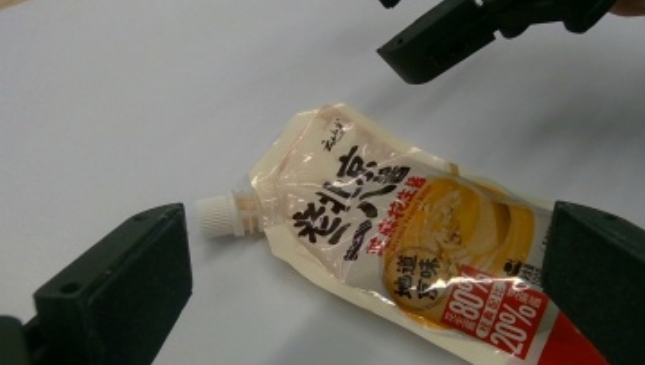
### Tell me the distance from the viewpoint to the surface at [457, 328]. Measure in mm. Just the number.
137

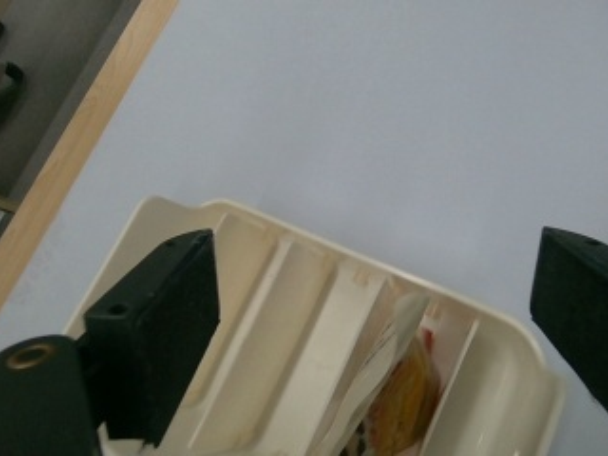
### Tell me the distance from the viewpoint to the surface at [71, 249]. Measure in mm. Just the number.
387

